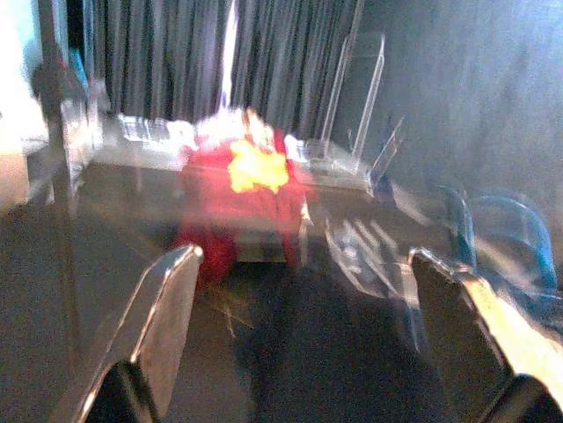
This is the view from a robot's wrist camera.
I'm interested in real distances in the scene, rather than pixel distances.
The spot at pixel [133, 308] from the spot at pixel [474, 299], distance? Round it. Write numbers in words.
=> seven centimetres
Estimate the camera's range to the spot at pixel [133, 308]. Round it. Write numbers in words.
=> seven centimetres
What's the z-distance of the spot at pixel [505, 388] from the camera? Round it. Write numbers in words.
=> seven centimetres
